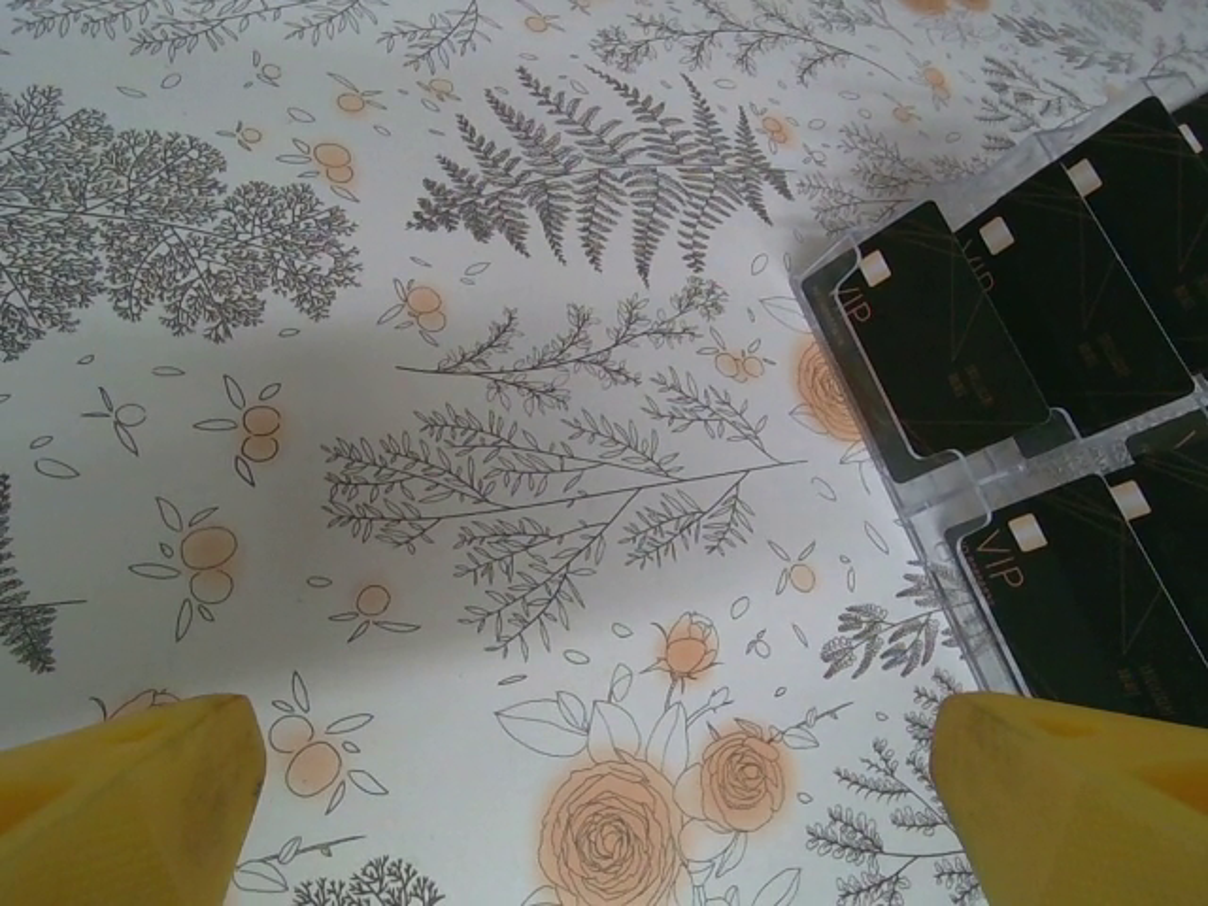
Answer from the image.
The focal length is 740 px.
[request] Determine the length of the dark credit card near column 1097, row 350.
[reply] 8.4 centimeters
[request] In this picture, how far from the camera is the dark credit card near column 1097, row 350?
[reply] 23.1 centimeters
